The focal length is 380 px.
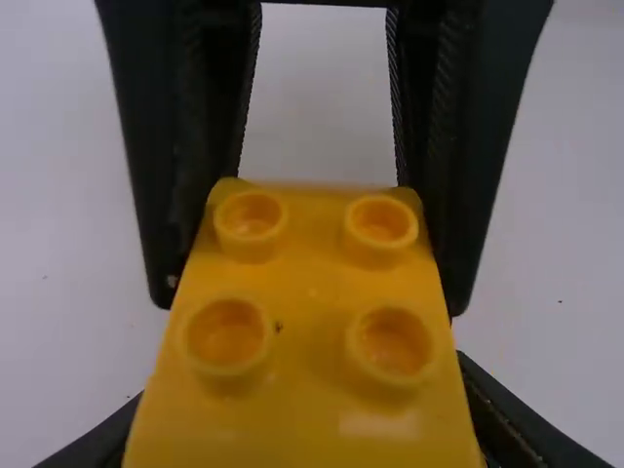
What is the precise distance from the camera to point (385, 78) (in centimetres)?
20.2

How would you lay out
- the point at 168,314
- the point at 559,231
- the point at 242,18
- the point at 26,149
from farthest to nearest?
the point at 26,149
the point at 559,231
the point at 168,314
the point at 242,18

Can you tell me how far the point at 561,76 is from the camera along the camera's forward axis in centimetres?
20.6

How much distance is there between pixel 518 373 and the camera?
105 millimetres

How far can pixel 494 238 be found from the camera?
135 millimetres

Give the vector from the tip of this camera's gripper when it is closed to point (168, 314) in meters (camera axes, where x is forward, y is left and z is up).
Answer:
(0.020, 0.047, 0.011)

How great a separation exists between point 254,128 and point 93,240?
0.082 m

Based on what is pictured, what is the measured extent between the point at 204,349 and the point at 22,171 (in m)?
0.157

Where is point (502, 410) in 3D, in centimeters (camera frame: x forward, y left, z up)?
(6.3, -3.1, -2.9)

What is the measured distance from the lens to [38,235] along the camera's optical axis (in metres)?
0.133

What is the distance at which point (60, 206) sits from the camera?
0.142m

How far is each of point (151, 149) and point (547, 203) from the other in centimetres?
14.6

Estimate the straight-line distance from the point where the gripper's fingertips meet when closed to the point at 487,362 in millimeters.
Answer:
48

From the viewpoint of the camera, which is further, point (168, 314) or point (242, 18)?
point (168, 314)

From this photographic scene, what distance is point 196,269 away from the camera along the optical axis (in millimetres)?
53

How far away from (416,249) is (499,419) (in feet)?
0.105

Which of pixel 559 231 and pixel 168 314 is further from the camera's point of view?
pixel 559 231

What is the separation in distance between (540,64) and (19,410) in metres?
0.274

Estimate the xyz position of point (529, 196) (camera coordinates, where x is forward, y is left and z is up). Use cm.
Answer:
(14.8, -8.2, 1.6)

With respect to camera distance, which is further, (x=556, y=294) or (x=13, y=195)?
(x=13, y=195)

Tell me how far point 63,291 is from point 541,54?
0.873 feet

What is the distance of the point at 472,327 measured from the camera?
0.372 feet

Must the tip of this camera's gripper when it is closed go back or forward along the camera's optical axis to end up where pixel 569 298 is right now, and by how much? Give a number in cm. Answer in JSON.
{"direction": "forward", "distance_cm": 2.5}

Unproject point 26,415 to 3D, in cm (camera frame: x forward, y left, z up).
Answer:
(9.7, 7.5, -4.6)

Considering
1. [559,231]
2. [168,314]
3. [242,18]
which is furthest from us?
[559,231]

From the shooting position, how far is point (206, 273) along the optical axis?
5.3 centimetres

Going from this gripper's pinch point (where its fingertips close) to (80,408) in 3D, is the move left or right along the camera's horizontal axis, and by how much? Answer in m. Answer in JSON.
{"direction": "left", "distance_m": 0.063}
